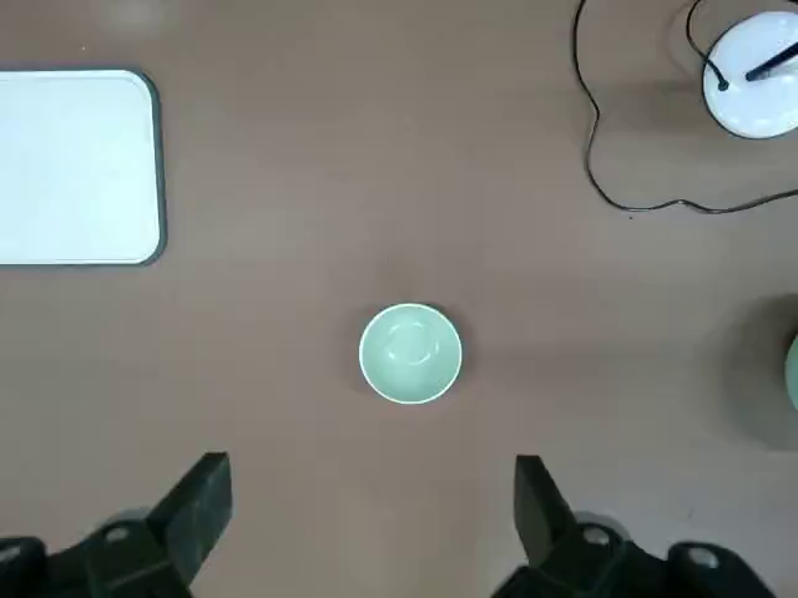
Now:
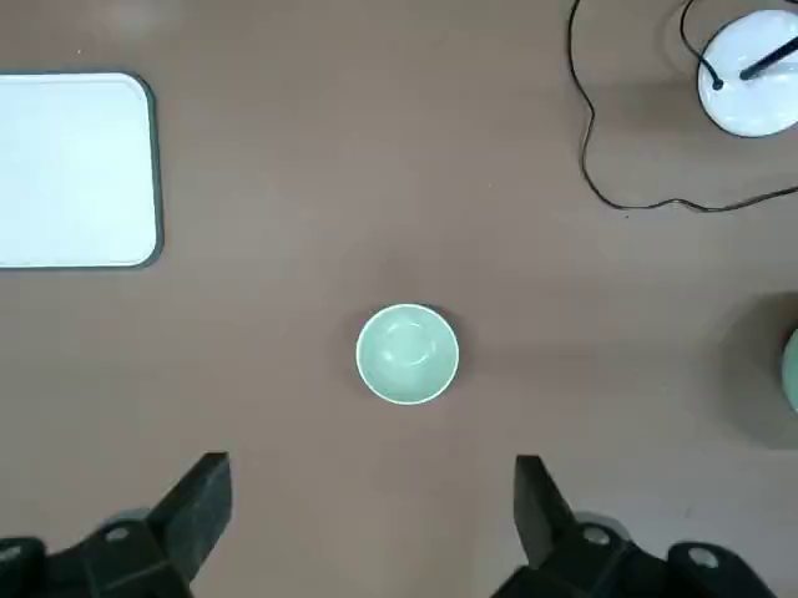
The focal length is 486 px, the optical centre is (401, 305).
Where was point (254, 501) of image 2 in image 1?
[256, 500]
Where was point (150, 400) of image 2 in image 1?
[151, 399]
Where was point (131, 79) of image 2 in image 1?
[135, 75]
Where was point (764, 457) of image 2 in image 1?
[766, 459]
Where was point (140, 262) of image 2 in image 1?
[143, 259]
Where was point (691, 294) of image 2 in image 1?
[694, 296]
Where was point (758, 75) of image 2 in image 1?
[763, 76]
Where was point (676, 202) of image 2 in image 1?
[680, 203]
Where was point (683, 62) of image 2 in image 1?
[689, 63]
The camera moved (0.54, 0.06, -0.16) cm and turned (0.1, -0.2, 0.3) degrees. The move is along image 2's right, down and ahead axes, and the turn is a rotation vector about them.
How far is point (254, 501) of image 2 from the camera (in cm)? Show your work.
Same point in image 1: (256, 500)
Lens distortion: small
Corrected for the turn = (256, 500) rotated by (-0.1, 0.2, -0.3) degrees = (259, 502)
Parallax in x = 259 - 254 = 5 px, too small to triangulate
Depth ≈ 65.5 cm
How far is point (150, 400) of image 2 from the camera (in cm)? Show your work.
Same point in image 1: (151, 399)
Lens distortion: small
Corrected for the turn = (151, 399) rotated by (-0.1, 0.2, -0.3) degrees = (154, 401)
Parallax in x = 154 - 150 = 4 px, too small to triangulate
Depth ≈ 64.7 cm
